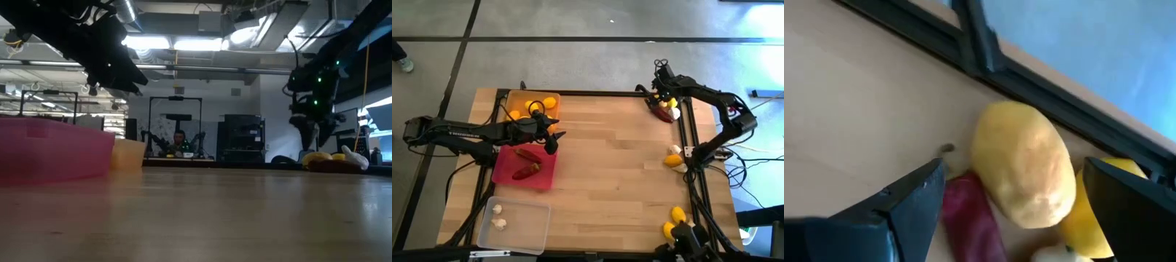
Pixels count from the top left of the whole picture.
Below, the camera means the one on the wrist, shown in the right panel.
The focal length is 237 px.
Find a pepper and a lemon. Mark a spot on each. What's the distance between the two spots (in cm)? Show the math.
Pepper: at (971, 215), depth ≈ 13.9 cm
Lemon: at (1024, 164), depth ≈ 12.6 cm
Offset across the image ≈ 4.3 cm
Depth offset = 13.9 − 12.6 = 1.3 cm
Straight-line distance = √(offset across the image² + depth offset²) = √(4.3² + 1.3²) = 4.5 cm
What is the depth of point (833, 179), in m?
0.156
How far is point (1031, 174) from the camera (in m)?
0.125
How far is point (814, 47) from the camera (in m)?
0.156
